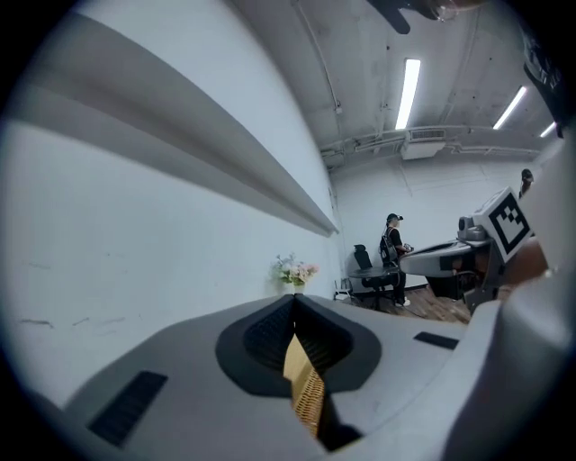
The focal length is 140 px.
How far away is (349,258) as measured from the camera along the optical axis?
108.61 inches

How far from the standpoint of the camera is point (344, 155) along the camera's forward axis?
2.752 metres

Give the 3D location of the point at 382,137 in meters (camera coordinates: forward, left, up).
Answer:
(2.180, -1.912, 1.908)

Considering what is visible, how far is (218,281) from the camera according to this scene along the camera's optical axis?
38.3 cm

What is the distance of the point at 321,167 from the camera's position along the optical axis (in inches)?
83.52

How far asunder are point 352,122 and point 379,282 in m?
2.930

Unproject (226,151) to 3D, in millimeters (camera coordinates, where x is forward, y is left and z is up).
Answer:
(439, 237, 288)

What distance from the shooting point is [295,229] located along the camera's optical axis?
1034 mm

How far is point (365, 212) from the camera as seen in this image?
2803mm

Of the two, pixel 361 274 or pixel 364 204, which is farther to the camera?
pixel 364 204

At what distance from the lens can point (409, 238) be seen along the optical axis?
7.548ft

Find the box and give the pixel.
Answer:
[310,397]

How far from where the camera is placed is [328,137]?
2.221 meters

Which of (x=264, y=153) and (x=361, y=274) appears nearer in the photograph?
(x=264, y=153)

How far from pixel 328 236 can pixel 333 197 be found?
46.50 inches

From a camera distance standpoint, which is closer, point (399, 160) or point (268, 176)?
point (268, 176)

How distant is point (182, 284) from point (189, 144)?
42.3cm

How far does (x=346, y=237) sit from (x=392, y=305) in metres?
1.685
